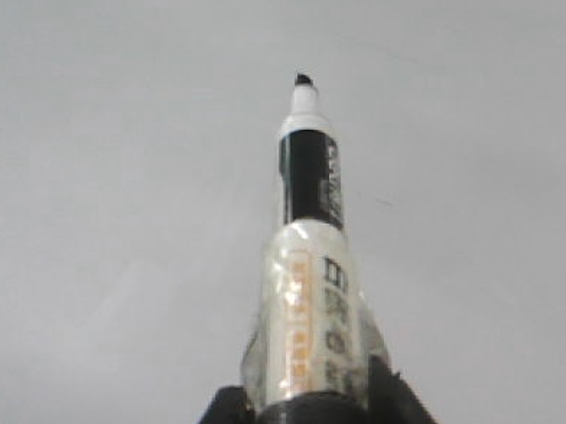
The vector from the board at column 537, row 175 to the surface at column 367, row 358 has a length of 22 cm.
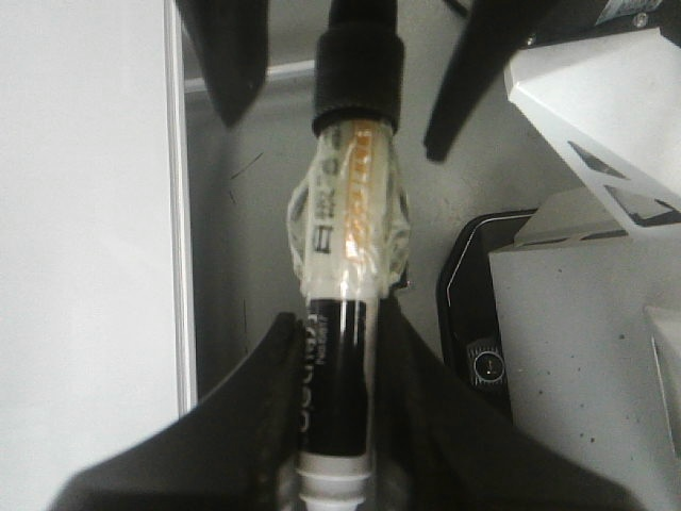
The vector from the black marker at column 338, row 384 to the surface at column 147, row 88 has a length of 42 cm.
